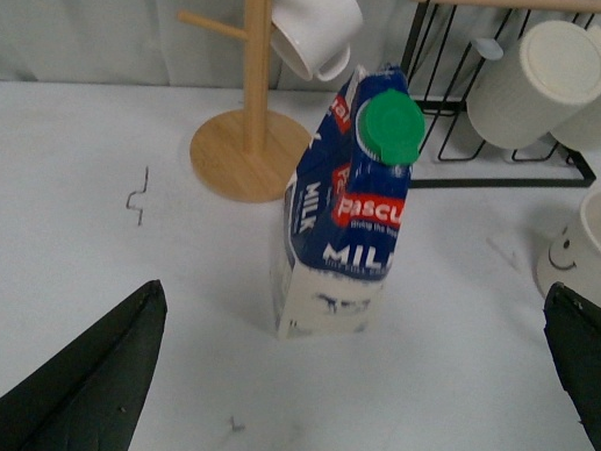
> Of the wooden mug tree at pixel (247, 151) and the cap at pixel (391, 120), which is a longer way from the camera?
wooden mug tree
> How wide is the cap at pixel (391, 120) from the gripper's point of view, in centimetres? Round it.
3
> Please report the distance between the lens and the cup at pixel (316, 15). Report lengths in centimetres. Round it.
37
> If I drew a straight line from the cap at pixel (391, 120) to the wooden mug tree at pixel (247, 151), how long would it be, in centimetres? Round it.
26
